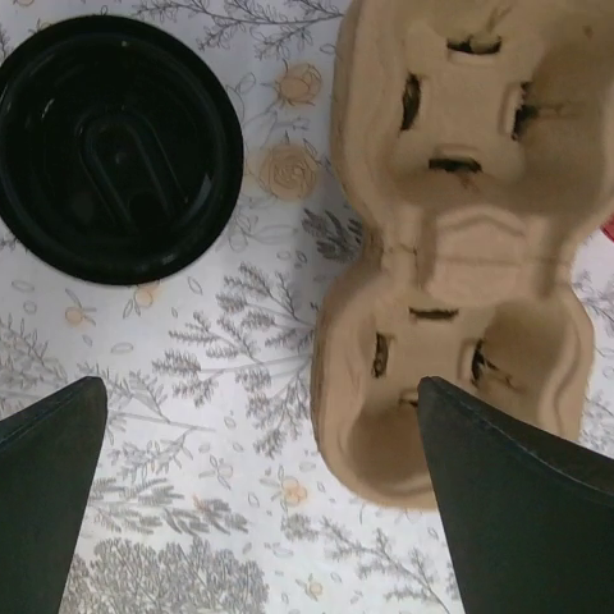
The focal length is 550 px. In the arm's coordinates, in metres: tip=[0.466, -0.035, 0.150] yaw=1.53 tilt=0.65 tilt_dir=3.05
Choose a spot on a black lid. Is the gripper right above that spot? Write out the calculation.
Black lid: pixel (113, 141)
Spot straight below the gripper: (257, 290)
Offset right in the picture ≈ -0.055 m
Offset up in the picture ≈ 0.067 m
Picture right, in the arm's axes = (cos(yaw), sin(yaw)) = (cos(1.53), sin(1.53)) = (0.041, 0.999)
Picture up, in the arm's axes = (-sin(yaw), cos(yaw)) = (-0.999, 0.041)
Move = offset right × picture right + offset up × picture up = -0.055 × (0.041, 0.999) + 0.067 × (-0.999, 0.041) = (-0.069, -0.052) m
Target = tip + move = (0.466, -0.035) + (-0.069, -0.052) = (0.397, -0.087) m
Length of the move = √((-0.069)² + (-0.052)²) = 0.086 m
Lined up (within 0.02 m)? 0.086 ≥ 0.02, so no
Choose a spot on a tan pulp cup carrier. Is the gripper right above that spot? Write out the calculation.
Tan pulp cup carrier: pixel (494, 92)
Spot straight below the gripper: (257, 290)
Offset right in the picture ≈ 0.094 m
Offset up in the picture ≈ 0.089 m
Picture right, in the arm's axes = (cos(yaw), sin(yaw)) = (cos(1.53), sin(1.53)) = (0.041, 0.999)
Picture up, in the arm's axes = (-sin(yaw), cos(yaw)) = (-0.999, 0.041)
Move = offset right × picture right + offset up × picture up = 0.094 × (0.041, 0.999) + 0.089 × (-0.999, 0.041) = (-0.085, 0.098) m
Target = tip + move = (0.466, -0.035) + (-0.085, 0.098) = (0.381, 0.063) m
Length of the move = √((-0.085)² + 0.098²) = 0.130 m
Lined up (within 0.02 m)? 0.130 ≥ 0.02, so no
